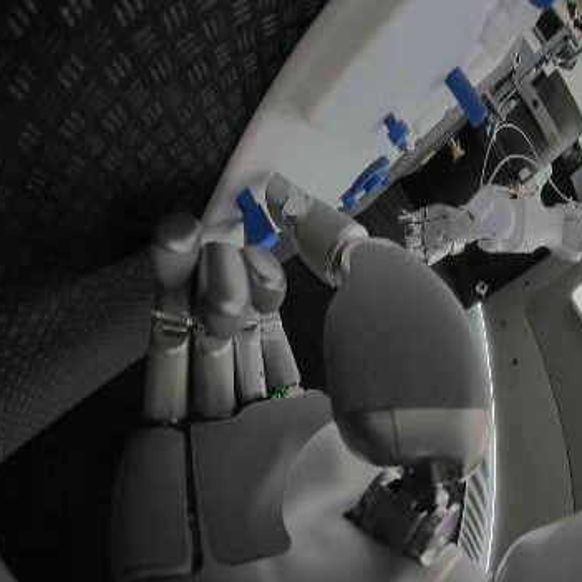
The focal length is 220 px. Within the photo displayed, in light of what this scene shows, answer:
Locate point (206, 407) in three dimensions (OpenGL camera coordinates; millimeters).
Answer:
(-35, -39, -85)

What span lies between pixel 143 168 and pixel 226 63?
0.039 m

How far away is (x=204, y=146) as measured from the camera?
7.6 centimetres

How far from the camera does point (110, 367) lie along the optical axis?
18.0 cm

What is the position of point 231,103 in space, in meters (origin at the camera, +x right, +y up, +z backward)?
(-0.022, 0.053, -0.066)

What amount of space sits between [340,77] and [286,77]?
0.020 m

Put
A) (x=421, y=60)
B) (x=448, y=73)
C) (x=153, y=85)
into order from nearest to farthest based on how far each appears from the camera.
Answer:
(x=153, y=85) → (x=421, y=60) → (x=448, y=73)

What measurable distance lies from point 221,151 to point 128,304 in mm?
104

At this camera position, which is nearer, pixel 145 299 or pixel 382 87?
pixel 382 87

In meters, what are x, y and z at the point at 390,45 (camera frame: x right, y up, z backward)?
(0.035, 0.069, -0.055)

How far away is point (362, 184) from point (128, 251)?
0.259 meters

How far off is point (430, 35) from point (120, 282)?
179 mm

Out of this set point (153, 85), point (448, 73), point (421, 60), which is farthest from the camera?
point (448, 73)

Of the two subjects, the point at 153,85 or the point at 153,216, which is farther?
the point at 153,216

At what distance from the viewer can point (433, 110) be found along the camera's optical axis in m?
0.191

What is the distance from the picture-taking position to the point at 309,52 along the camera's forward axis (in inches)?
2.28

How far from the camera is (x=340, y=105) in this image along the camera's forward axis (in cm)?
7.3

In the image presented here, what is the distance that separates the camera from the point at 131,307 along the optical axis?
0.133m

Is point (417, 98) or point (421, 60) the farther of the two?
point (417, 98)

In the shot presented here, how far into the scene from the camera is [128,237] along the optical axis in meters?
0.083

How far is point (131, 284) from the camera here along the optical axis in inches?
4.44

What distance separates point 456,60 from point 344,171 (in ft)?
0.417

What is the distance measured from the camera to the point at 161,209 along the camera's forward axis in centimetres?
8.7
